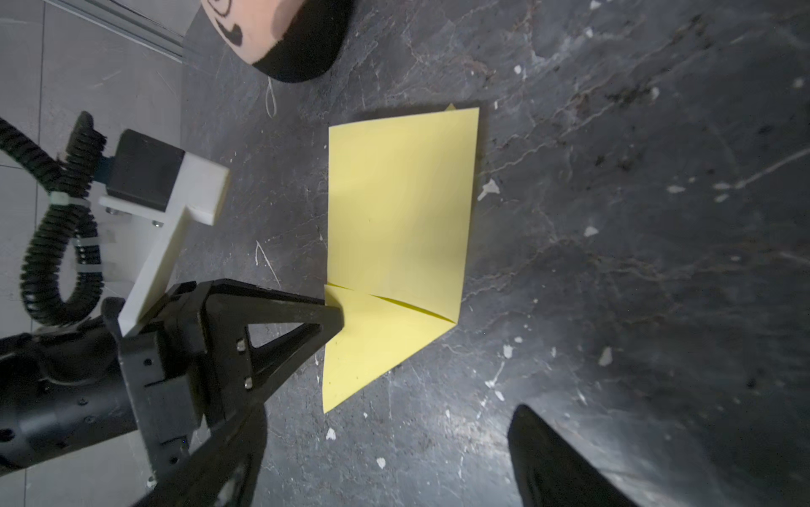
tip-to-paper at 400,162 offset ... right 0 in, up 2 in, forward 4 in
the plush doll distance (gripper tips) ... 8 in
